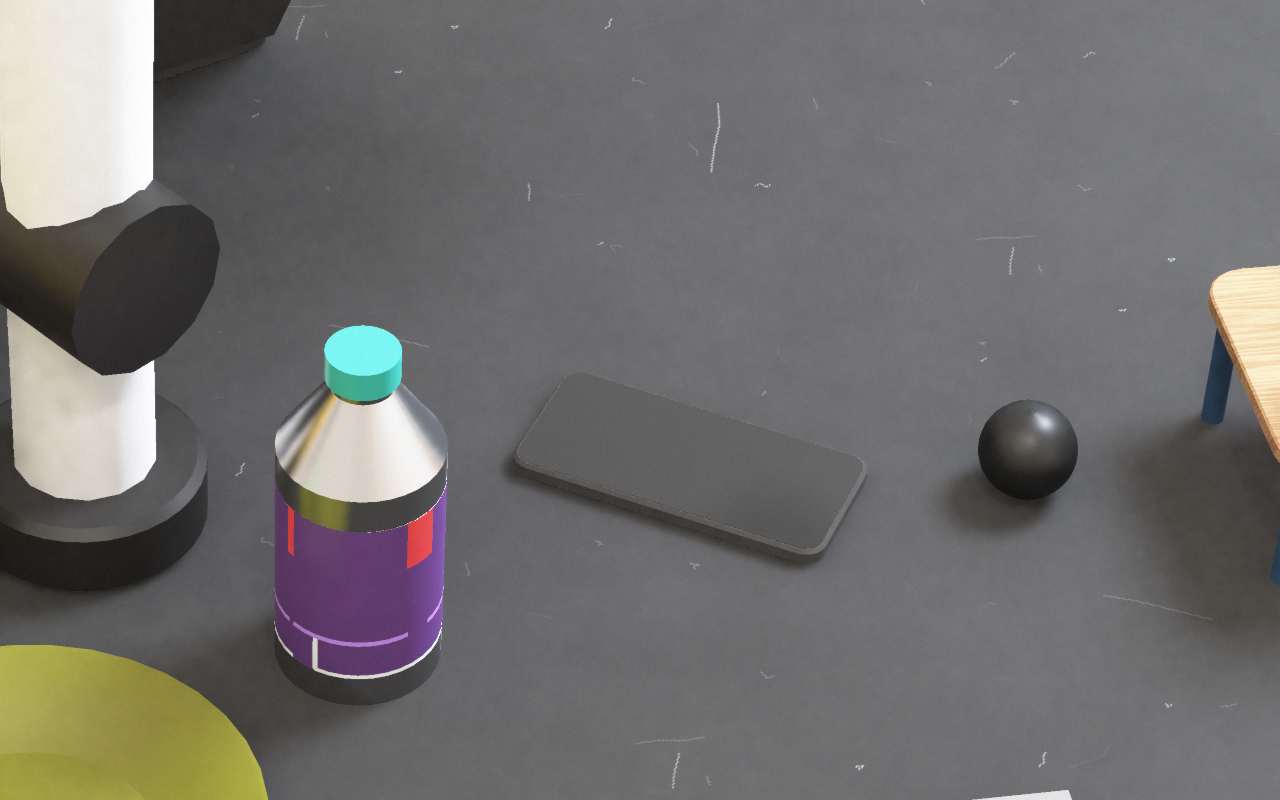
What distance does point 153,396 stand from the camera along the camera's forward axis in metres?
1.863

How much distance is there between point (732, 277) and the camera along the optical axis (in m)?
2.054

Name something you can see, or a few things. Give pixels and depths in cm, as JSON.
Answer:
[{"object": "bottle", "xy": [359, 529], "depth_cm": 177.0}]

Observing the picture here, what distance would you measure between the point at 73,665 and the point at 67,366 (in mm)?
120

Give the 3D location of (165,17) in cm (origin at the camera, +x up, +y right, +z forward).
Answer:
(17.5, -21.8, 207.7)

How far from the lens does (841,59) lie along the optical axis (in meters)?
2.184

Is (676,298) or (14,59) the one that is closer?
(14,59)

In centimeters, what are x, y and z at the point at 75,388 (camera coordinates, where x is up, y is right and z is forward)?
(0.5, -22.8, 182.7)

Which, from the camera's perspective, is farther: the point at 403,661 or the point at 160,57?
the point at 160,57

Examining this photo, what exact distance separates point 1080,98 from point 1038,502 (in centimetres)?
29.4

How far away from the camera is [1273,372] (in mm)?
1908

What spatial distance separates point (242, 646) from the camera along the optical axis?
1.856 m

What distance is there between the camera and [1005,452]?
1.924 metres

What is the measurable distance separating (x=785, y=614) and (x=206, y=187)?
1.231 ft

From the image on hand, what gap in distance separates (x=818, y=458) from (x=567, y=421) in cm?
11.0

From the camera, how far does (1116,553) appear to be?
1.928 m

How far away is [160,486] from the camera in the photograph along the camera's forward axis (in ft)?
6.151
